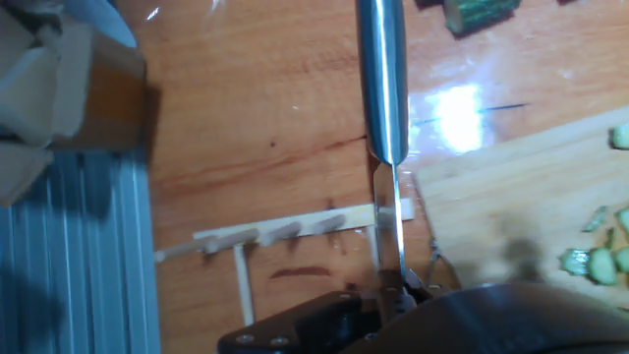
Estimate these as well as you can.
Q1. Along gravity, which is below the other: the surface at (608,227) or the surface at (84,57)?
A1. surface at (608,227)

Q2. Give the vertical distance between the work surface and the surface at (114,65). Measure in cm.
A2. 5

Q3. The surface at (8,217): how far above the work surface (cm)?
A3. 0

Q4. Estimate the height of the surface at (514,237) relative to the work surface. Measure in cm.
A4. 2

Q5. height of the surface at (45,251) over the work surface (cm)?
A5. 0

